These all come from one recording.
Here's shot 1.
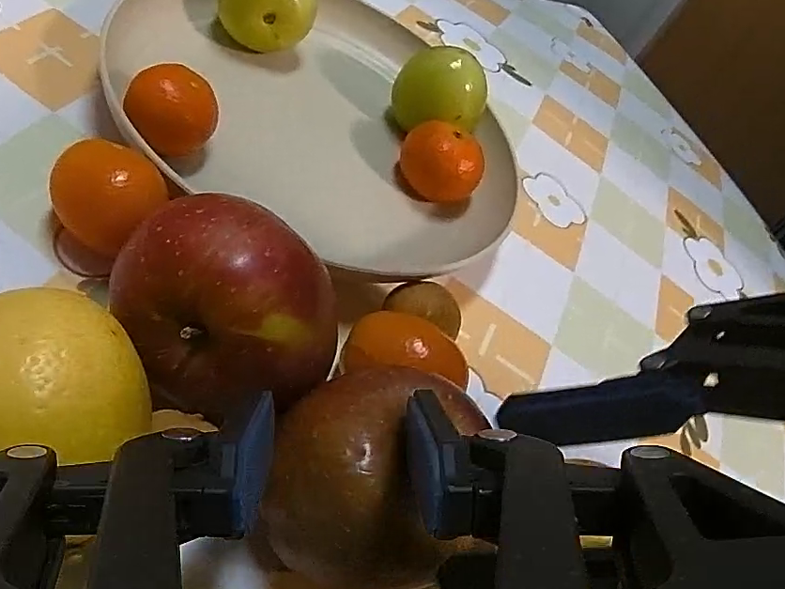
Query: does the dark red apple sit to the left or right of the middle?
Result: left
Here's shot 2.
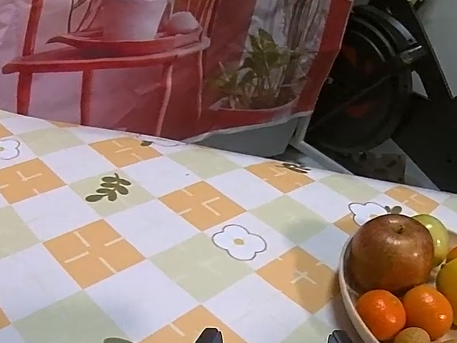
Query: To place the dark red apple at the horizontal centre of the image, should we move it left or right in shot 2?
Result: left
